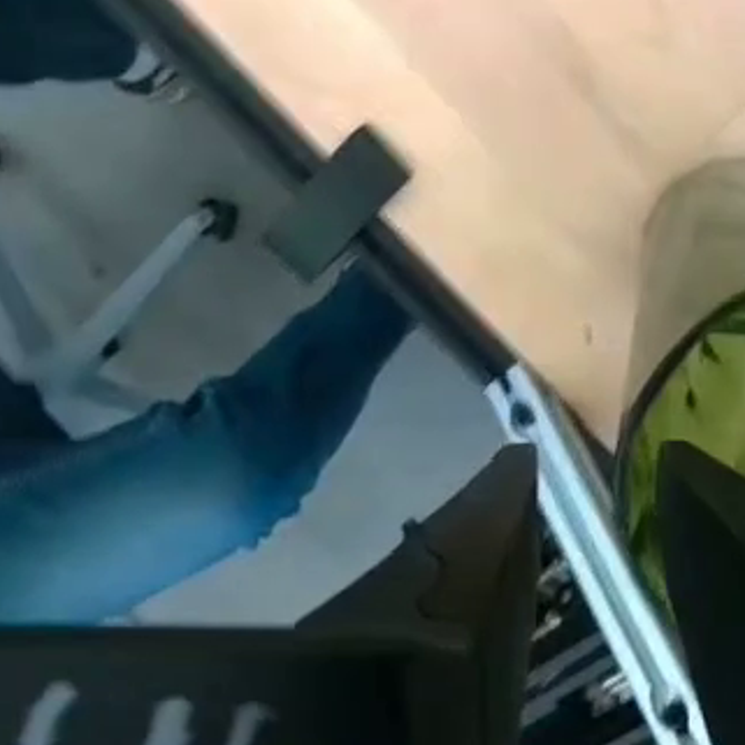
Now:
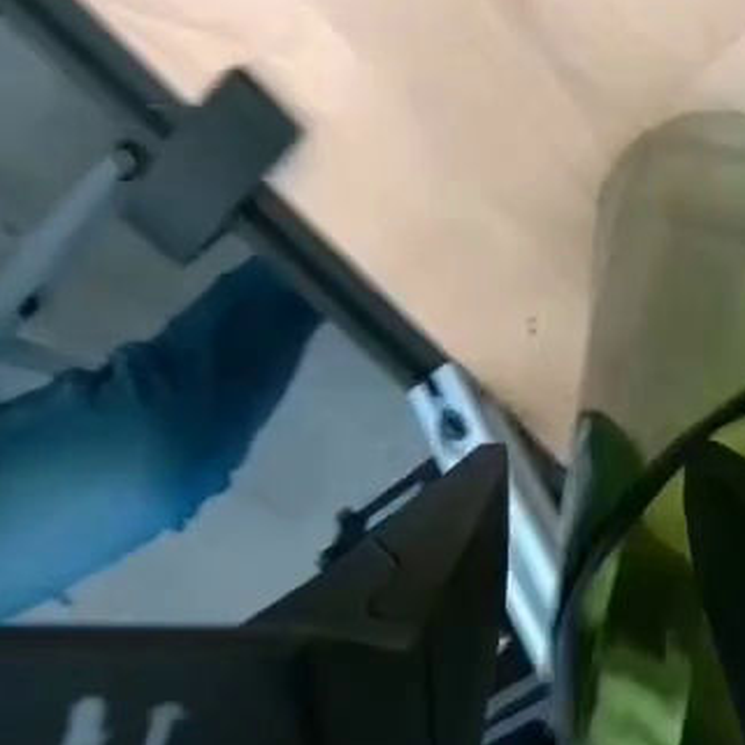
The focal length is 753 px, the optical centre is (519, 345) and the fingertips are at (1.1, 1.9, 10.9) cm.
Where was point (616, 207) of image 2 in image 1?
[656, 235]
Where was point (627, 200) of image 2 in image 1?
[665, 229]
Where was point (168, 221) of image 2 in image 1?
[299, 245]
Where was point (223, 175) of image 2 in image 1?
[347, 208]
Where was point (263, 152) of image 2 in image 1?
[381, 191]
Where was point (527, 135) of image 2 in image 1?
[587, 178]
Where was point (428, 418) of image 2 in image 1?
[502, 410]
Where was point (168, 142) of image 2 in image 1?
[307, 185]
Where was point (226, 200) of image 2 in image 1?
[349, 227]
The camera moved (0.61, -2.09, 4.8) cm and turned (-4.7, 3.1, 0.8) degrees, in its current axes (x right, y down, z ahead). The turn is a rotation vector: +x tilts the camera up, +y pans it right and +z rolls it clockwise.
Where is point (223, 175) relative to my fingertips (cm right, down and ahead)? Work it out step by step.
Match in image 1: (347, 208)
Lens distortion: small
With the camera's turn undone = (347, 208) rotated by (4.7, -3.1, -0.8) degrees = (297, 143)
Shift in x = 297 − 223 = 74 px
Pixels from centre = 297 − 519 = -222 px
Depth = (focal length × move right − pixels from centre × move ahead) / shift = (753 × 0.61 − (-222) × 4.8) / 74 = (459.33 − (-1065.6)) / 74 = 1524.93 / 74 = 20.6 cm
Right of the camera = (x − centre x) × depth / focal length = (223 − 519) × 20.6 / 753 = -8.1 cm
Down from the camera = (y − centre y) × depth / focal length = (175 − 345) × 20.6 / 753 = -4.7 cm
From the fingertips = (right, down, depth) − fingertips = (-8.1, -4.7, 20.6) − (1.1, 1.9, 10.9) = (-9.2, -6.6, 9.7) cm
Is that point where the fingertips would close? no
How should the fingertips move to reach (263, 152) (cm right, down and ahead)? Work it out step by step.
Match in image 1: (381, 191)
Lens distortion: small
With the camera's turn undone = (381, 191) rotated by (4.7, -3.1, -0.8) degrees = (332, 125)
Shift in x = 332 − 263 = 69 px
Pixels from centre = 332 − 519 = -187 px
Depth = (focal length × move right − pixels from centre × move ahead) / shift = (753 × 0.61 − (-187) × 4.8) / 69 = (459.33 − (-897.6)) / 69 = 1356.93 / 69 = 19.7 cm
Right of the camera = (x − centre x) × depth / focal length = (263 − 519) × 19.7 / 753 = -6.7 cm
Down from the camera = (y − centre y) × depth / focal length = (152 − 345) × 19.7 / 753 = -5.0 cm
From the fingertips = (right, down, depth) − fingertips = (-6.7, -5.0, 19.7) − (1.1, 1.9, 10.9) = (-7.8, -6.9, 8.8) cm
Is that point where the fingertips would close? no
